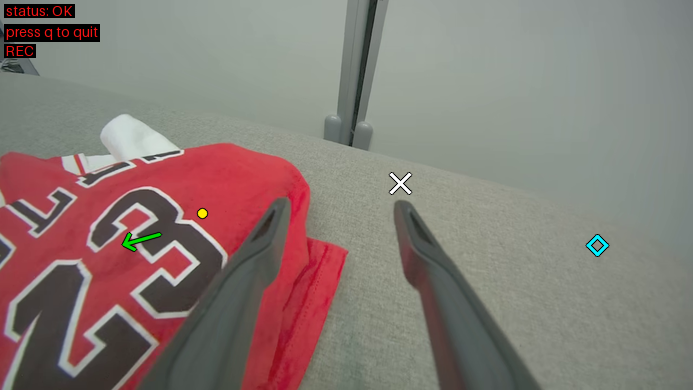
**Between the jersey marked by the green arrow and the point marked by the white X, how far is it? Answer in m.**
approx. 0.220 meters

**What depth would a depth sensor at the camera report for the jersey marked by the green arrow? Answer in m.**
approx. 0.125 meters

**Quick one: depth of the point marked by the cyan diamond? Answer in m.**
approx. 0.241 meters

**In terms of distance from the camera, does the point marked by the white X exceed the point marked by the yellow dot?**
yes

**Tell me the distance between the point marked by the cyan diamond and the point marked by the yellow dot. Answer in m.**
approx. 0.334 meters

